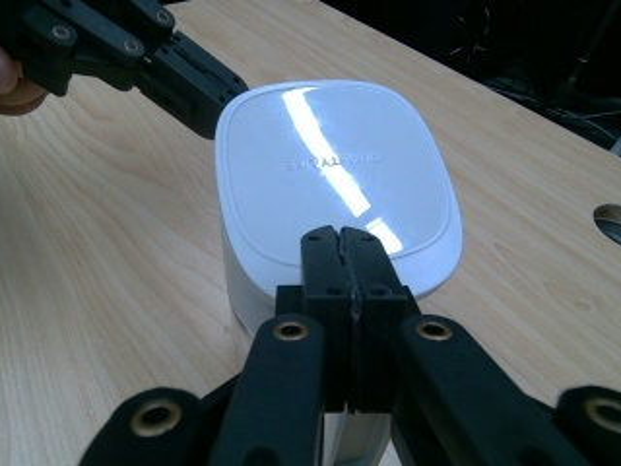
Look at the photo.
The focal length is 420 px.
> The spot at [243, 105] is further than the spot at [379, 206] by how much, in cm?
2.7
> What depth would a depth sensor at the camera report for the spot at [228, 189], in cm?
12.5
> Compute the depth of the spot at [14, 70] in camera coordinates. [cm]
16.1
> If I'm looking through this camera, how far away is the spot at [348, 119], in cm?
15.5
> Distance of the spot at [517, 115] from the lens, in cm?
41.8
> What is the direct line distance between the spot at [501, 133] and the spot at [243, 105], in cm?
31.9
> The spot at [14, 70] and the spot at [517, 115]: distance, in cm?
41.3
